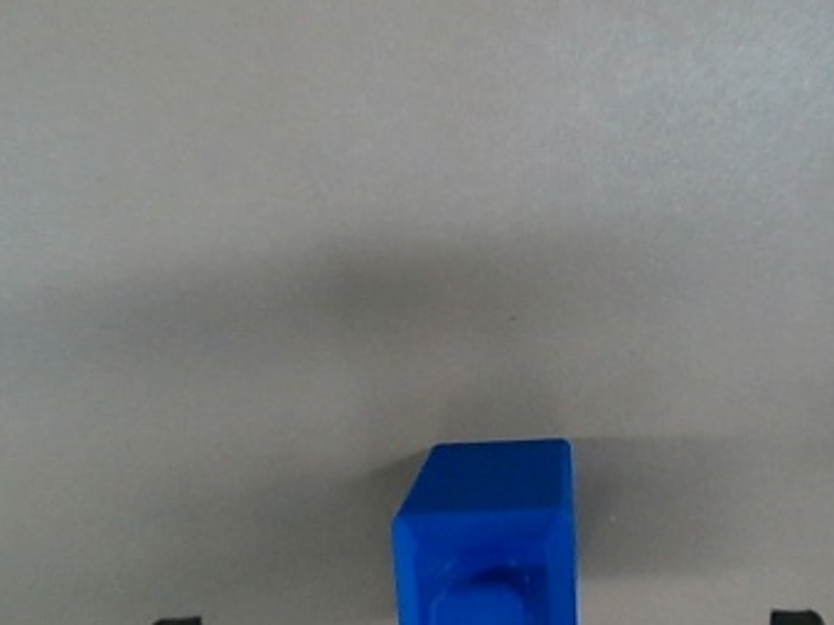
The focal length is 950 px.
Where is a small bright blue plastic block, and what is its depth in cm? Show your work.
Position in the image: (483, 525)
Opposite edges: (394, 565), (574, 559)
Size in pixels = sqrt((574 - 394)**2 + (565 - 559)**2) = 180 px
Real size ~ 4.6 cm
Distance = focal length * real size / size in pixels = 950 * 4.6 / 180 = 24.3 cm
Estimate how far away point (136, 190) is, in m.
0.30
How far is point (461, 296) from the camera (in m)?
0.30
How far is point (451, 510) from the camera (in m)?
0.25
